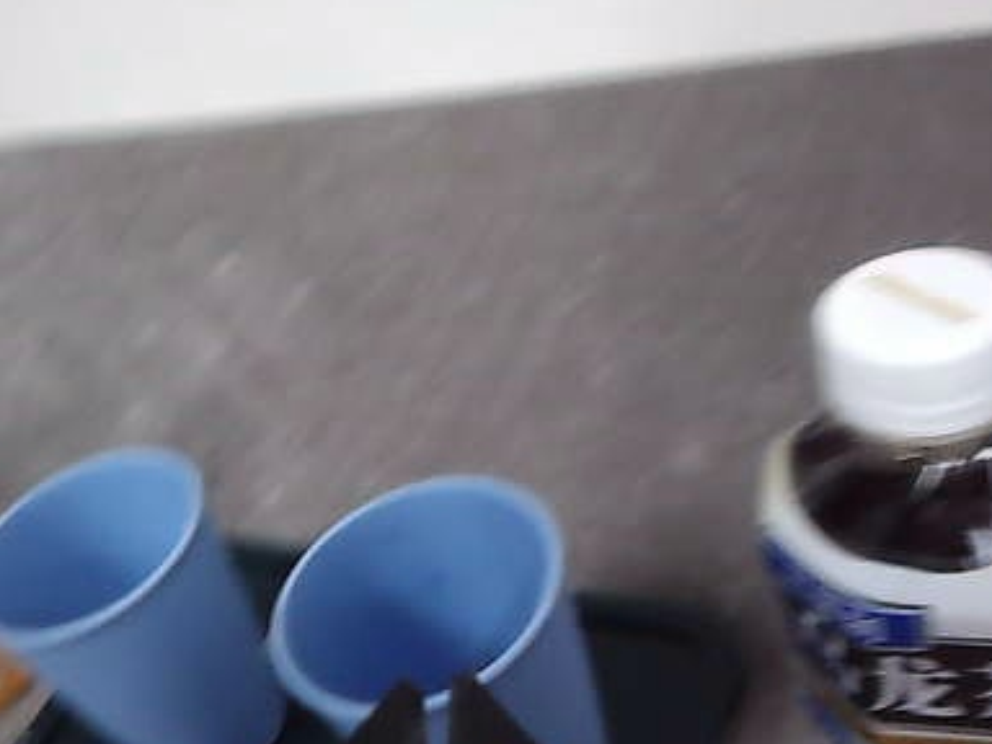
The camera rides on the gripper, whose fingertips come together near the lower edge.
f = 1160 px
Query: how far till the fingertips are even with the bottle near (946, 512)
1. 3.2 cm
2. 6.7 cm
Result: 2
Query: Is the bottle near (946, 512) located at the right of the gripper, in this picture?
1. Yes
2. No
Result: 1
